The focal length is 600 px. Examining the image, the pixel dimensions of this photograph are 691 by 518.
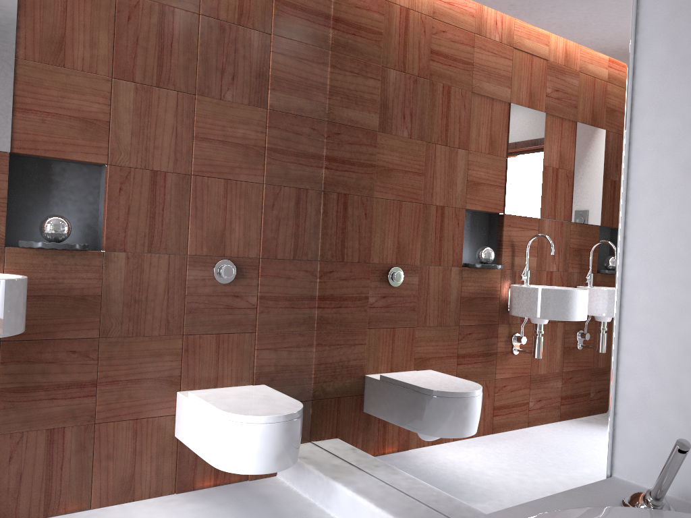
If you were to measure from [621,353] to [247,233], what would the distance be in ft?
5.00

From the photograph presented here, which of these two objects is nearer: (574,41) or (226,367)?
(574,41)

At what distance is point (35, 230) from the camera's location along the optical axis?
2167 millimetres

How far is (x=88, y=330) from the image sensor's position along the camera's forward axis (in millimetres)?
2175

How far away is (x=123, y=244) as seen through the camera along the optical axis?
88.0 inches

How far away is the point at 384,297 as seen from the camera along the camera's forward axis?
7.61 feet

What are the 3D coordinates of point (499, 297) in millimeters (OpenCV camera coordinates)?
(476, 118, 1854)

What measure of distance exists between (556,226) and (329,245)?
117 centimetres

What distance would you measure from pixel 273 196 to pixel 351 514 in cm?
131

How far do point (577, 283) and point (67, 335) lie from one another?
171 centimetres

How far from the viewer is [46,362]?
2098mm

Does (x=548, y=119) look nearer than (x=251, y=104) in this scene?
Yes

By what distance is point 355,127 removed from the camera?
252 centimetres

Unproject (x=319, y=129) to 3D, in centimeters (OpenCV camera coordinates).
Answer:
(-12, -58, 269)

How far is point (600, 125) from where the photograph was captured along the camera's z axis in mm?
1596

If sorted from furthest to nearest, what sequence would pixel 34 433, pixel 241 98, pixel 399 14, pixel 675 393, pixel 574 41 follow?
pixel 241 98 → pixel 399 14 → pixel 34 433 → pixel 574 41 → pixel 675 393

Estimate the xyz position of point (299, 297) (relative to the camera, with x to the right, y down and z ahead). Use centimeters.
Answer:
(-21, 17, 266)

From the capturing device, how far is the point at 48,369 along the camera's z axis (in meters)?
2.10

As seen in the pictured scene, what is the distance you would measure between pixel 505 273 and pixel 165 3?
1626 millimetres

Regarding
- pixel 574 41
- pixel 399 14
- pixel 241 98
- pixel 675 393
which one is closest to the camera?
pixel 675 393

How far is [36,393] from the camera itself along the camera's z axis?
6.83ft

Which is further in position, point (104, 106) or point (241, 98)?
point (241, 98)

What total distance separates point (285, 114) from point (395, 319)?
1.02 m
